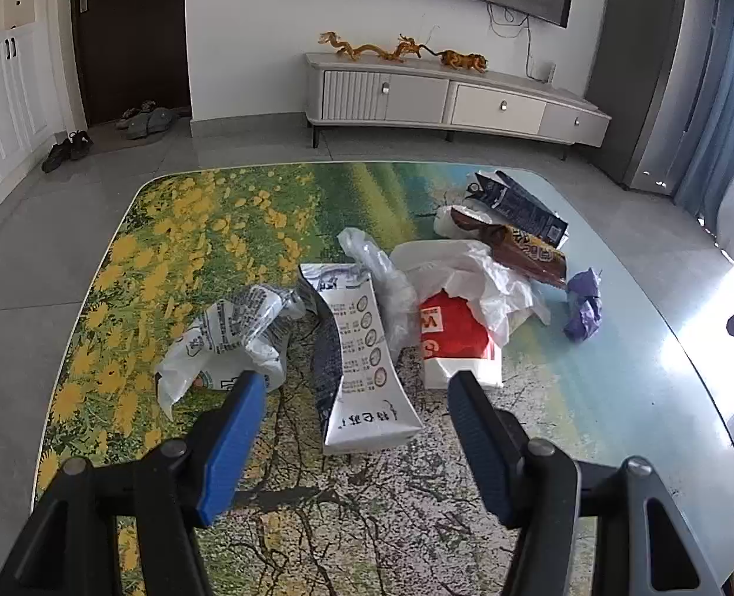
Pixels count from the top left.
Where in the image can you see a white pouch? (362,355)
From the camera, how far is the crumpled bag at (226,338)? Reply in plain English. Depth: 20.5 cm.
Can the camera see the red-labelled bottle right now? no
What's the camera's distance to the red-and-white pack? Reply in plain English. Roughly 22.2 cm.
